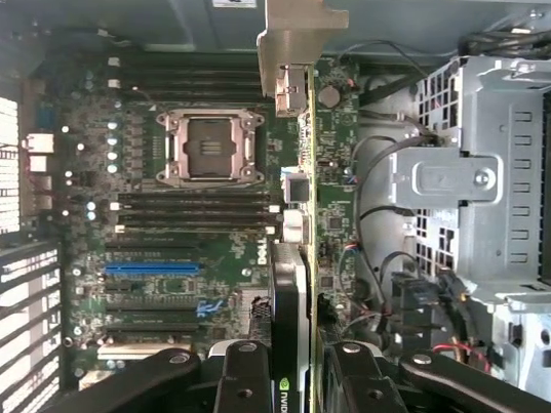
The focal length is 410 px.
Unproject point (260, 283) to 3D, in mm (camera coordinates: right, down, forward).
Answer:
(-15, 75, 399)

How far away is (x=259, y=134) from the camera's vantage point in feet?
1.281

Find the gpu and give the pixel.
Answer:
(299, 212)

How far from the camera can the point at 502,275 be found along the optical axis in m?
0.324

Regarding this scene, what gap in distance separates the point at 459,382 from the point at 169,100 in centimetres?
35.5

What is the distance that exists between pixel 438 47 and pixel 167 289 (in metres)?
0.342

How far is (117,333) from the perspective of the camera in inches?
15.50

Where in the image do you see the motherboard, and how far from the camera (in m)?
[152, 141], 0.386 m

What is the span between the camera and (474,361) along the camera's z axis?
318 mm

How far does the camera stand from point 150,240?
15.35 inches

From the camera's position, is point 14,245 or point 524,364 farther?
point 14,245

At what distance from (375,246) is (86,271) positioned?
11.27 inches

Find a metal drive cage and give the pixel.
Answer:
[479, 170]

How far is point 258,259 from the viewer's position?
398 millimetres

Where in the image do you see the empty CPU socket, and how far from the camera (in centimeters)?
[207, 145], 38.7 centimeters

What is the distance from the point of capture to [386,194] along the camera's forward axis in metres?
0.409

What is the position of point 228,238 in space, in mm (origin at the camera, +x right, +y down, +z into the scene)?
(-46, 31, 395)

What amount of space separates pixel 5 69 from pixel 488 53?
37.6 centimetres

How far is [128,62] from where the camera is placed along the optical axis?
1.227 feet

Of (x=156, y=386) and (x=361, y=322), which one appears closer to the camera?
(x=156, y=386)

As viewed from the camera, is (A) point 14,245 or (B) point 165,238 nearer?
(A) point 14,245
